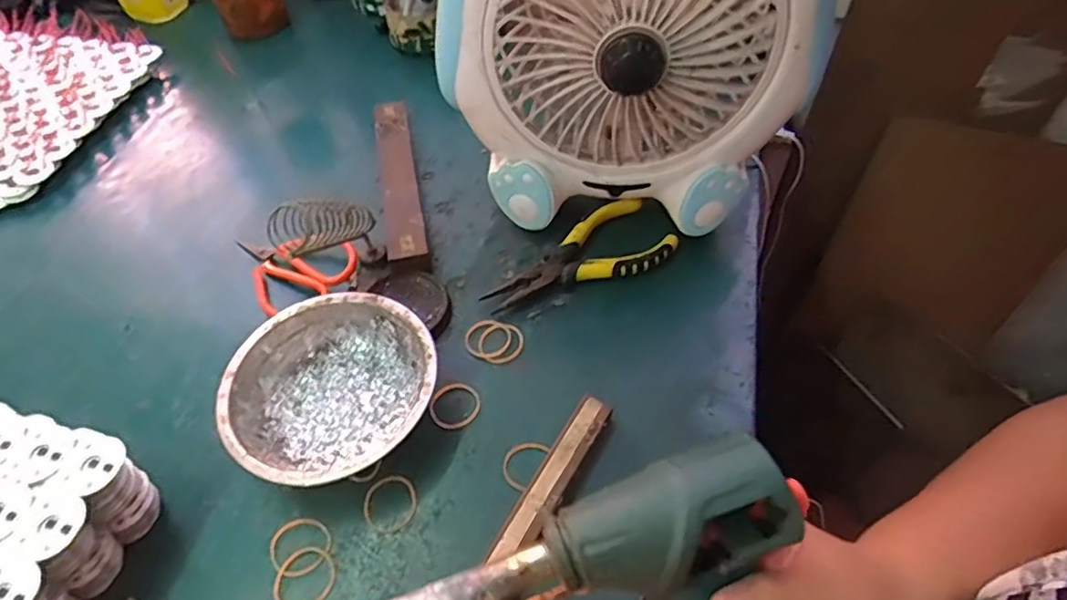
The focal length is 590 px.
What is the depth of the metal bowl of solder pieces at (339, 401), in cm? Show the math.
Endpoints: (216, 391), (433, 391)
Real size ~ 13.7 cm
Apparent size = 433 - 216 = 217 px
Distance from the camera = focal length * real size / apparent size = 590 * 13.7 / 217 = 37.2 cm
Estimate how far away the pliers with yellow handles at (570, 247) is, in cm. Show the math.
Endpoints: (479, 299), (679, 243)
Real size ~ 15.9 cm
Apparent size = sqrt((679 - 479)**2 + (299 - 243)**2) = 208 px
Distance from the camera = focal length * real size / apparent size = 590 * 15.9 / 208 = 45.1 cm
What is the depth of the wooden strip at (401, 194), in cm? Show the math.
Endpoints: (388, 102), (409, 266)
Real size ~ 14.2 cm
Apparent size = sqrt((409 - 388)**2 + (266 - 102)**2) = 165 px
Distance from the camera = focal length * real size / apparent size = 590 * 14.2 / 165 = 50.8 cm
